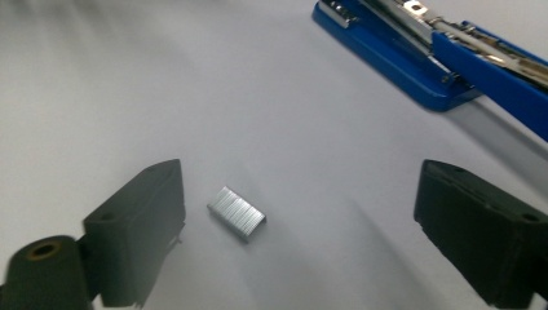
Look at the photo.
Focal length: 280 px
The distance between the camera and the surface at column 367, row 120 comes out to 15.8cm.
The picture puts the surface at column 473, row 266 at a depth of 6.9cm.
The distance between the lens and the surface at column 463, row 150 is 14.4cm.
The range offset of the surface at column 491, row 140 beyond the surface at column 203, row 273 is 3.2cm.
The depth of the surface at column 379, row 165 is 14.0cm.
The distance between the lens and the surface at column 316, row 207 is 12.9cm.
